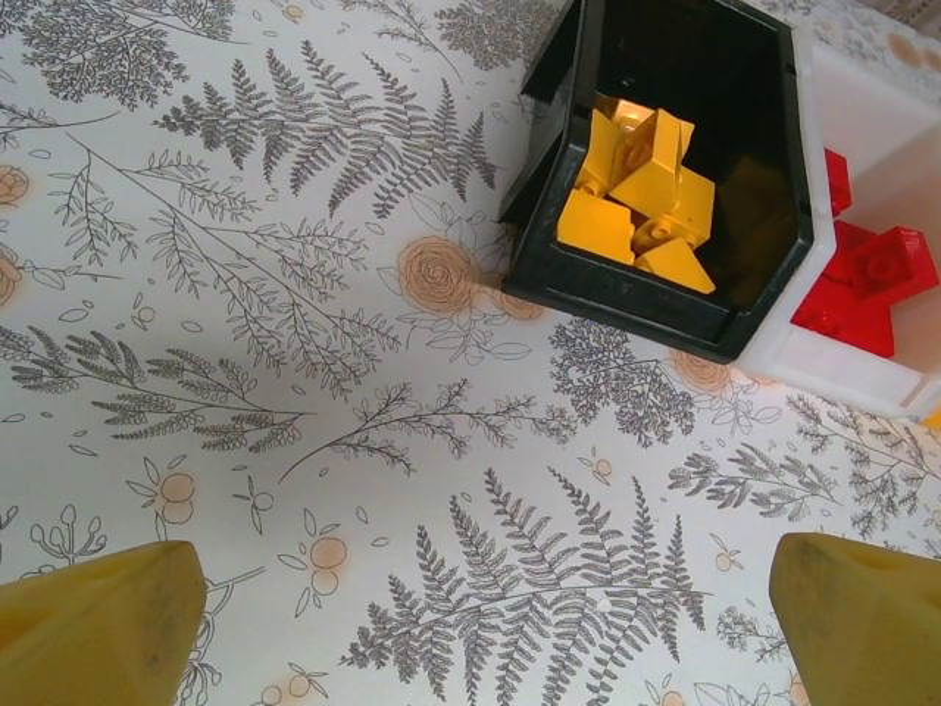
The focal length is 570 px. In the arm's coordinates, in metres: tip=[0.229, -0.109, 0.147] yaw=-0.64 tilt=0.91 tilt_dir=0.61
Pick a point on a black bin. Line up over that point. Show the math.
Black bin: at (710, 62)
Where the gripper would land: (352, 581)
Gap right in the picture ≈ 0.161 m
Gap up in the picture ≈ 0.254 m
Picture right, in the arm's axes = (cos(yaw), sin(yaw)) = (cos(-0.64), sin(-0.64)) = (0.802, -0.597)
Picture up, in the arm's axes = (-sin(yaw), cos(yaw)) = (0.597, 0.802)
Move = gap right * picture right + gap up * picture up = 0.161 * (0.802, -0.597) + 0.254 * (0.597, 0.802) = (0.281, 0.108) m
New position = tip + move = (0.229, -0.109) + (0.281, 0.108) = (0.510, -0.001) m
Distance to move = sqrt(0.281^2 + 0.108^2) = 0.301 m
Already lined up (within 0.02 m)? 0.301 >= 0.02, so no
